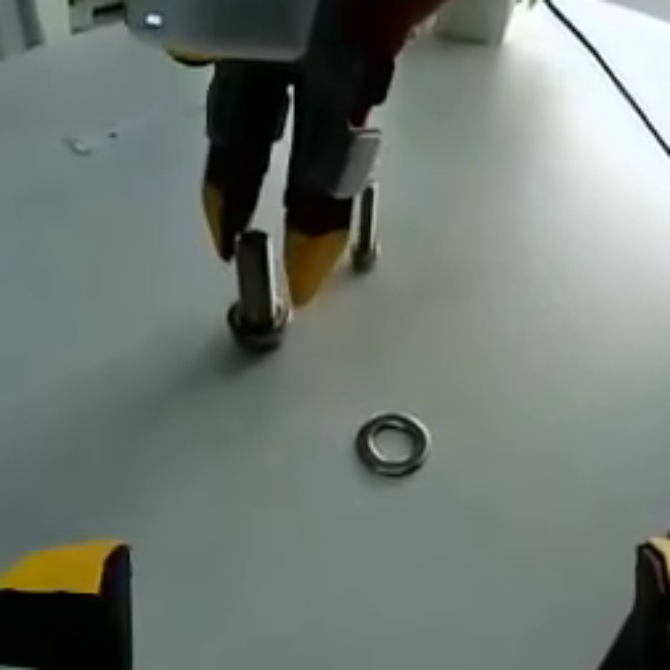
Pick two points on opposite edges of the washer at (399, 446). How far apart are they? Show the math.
Real span ≈ 3.6 cm
Endpoints: (356, 446), (430, 446)
Span in pixels = 430 - 356 = 74 px
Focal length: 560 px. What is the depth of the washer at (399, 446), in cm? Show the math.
Depth = focal length · real span / span in pixels = 560 · 3.6 / 74 = 27.2 cm
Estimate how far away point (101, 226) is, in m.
0.41
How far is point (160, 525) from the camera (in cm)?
22.6
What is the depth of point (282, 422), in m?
0.28
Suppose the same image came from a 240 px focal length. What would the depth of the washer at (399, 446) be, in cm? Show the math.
Depth = focal length · real span / span in pixels = 240 · 3.6 / 74 = 11.7 cm
